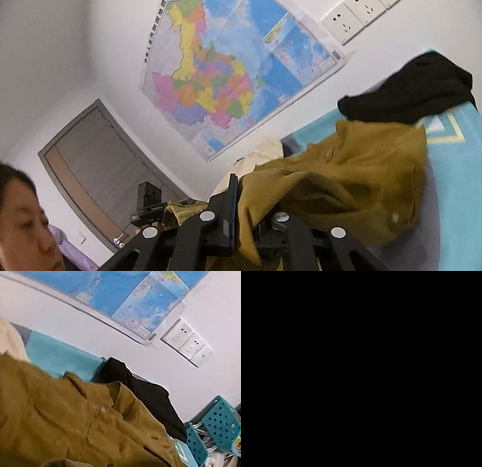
In this photo, does the point at (57, 369) lie less than 710 millimetres from the point the shot was taken from?
yep
Does the olive-brown jacket located at (74, 422) or the black garment located at (148, 394) sit farther from the camera?
the black garment
Which one is closer up, the point at (92, 452) or the point at (194, 394)?
the point at (92, 452)
Could you estimate how far the point at (107, 353) is from the camera? Measure in mm.
592 millimetres
Kindly provide the distance between the point at (57, 369) and the olive-brown jacket located at (74, 422). Measure in mm.
232 millimetres
